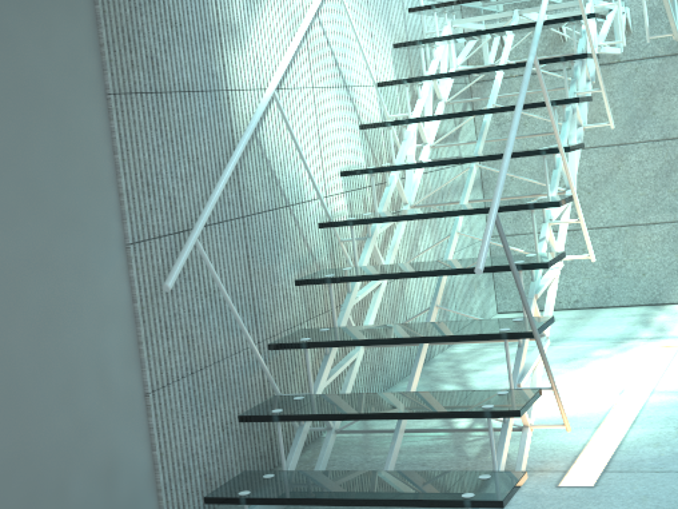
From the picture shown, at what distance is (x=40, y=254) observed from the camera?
284cm

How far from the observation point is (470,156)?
4.03 meters

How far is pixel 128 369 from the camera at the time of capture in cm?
315

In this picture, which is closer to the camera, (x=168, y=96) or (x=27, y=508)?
(x=27, y=508)

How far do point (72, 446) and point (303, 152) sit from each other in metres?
1.61

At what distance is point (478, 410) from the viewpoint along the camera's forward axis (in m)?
3.14

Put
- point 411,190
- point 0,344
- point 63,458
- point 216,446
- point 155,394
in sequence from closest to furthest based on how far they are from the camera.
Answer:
1. point 0,344
2. point 63,458
3. point 155,394
4. point 216,446
5. point 411,190

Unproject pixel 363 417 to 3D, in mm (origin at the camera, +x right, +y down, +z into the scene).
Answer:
(67, 442, 3269)

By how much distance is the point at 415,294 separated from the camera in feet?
16.8

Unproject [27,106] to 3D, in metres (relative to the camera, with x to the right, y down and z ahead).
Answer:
(-0.75, -0.36, 2.83)

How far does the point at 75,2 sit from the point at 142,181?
1.71 ft

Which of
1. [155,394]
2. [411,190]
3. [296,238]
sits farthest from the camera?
[411,190]

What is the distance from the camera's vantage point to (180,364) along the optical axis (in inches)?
133

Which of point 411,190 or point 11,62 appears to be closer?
point 11,62

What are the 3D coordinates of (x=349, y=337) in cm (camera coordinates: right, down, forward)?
(3, 25, 356)

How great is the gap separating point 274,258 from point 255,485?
897 mm

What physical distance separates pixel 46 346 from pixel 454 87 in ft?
11.3

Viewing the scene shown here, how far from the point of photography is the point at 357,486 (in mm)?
3147

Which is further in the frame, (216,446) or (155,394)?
(216,446)

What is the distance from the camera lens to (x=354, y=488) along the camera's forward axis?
314 cm

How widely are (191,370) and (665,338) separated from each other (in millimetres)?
2449

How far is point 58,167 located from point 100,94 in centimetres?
28

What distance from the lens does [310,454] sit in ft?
12.9
